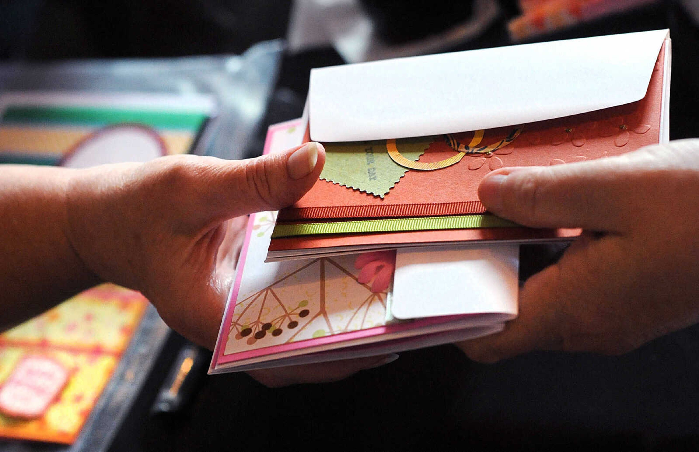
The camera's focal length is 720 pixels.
Question: Depth reading at the spot at (693, 244)? In m, please. A rough figure will do.
Answer: About 0.22 m.

Question: How far is the white envelope @ (484, 86) to the spot at (693, 47)? In m, please. A rough figure will do.
Answer: About 0.15 m.

Question: Farther one, the spot at (693, 47) or the spot at (584, 233)?
Answer: The spot at (693, 47).

Question: How far does the camera sit from the white envelope @ (484, 86)? In m, please. A rough figure will do.
Answer: About 0.27 m.

Question: Tell me the distance between the camera and the green paper tag. In m, please. A rough figure will do.
Answer: About 0.27 m.

Question: From the camera, how far is the spot at (178, 226)? In m, please. A rough figure will do.
Answer: About 0.29 m.

